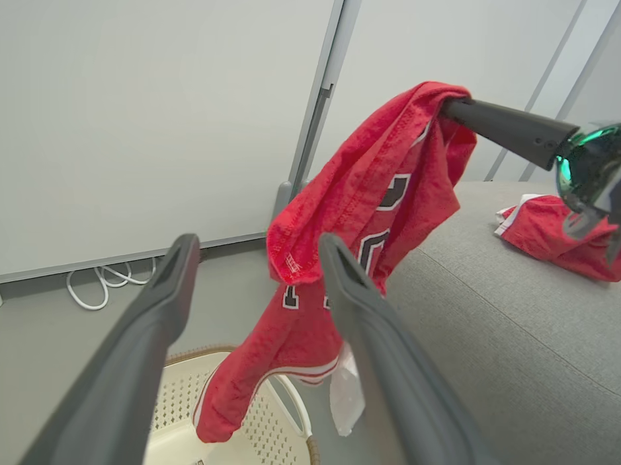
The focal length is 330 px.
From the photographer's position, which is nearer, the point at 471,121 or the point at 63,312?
the point at 471,121

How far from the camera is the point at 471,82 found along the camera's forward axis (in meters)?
1.109

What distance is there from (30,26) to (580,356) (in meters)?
0.827

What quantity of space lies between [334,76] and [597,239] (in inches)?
23.46

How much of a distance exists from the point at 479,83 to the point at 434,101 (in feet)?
3.787

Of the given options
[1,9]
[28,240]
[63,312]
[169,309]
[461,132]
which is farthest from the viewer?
[63,312]

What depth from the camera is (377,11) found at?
0.746 metres

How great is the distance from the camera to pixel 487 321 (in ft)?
1.434

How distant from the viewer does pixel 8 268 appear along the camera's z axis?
54.7 centimetres

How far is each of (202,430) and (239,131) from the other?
23.14 inches

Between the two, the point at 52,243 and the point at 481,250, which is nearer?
the point at 481,250

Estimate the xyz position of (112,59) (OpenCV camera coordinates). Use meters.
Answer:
(-0.325, -0.287, 0.481)

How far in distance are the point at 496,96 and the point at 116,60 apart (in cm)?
128.6

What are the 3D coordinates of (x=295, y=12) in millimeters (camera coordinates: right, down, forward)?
(-30, -447, 634)

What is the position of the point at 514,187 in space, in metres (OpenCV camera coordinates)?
(0.540, -0.122, 0.916)

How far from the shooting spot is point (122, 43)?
47.9cm

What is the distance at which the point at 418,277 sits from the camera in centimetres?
50.2

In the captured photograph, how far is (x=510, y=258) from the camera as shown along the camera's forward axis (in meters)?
0.510

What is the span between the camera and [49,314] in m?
0.596

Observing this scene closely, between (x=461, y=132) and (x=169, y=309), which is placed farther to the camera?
(x=461, y=132)

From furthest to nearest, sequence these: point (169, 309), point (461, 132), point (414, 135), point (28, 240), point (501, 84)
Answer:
point (501, 84), point (28, 240), point (461, 132), point (414, 135), point (169, 309)

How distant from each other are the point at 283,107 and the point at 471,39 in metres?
0.667

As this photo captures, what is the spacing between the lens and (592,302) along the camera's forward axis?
458mm
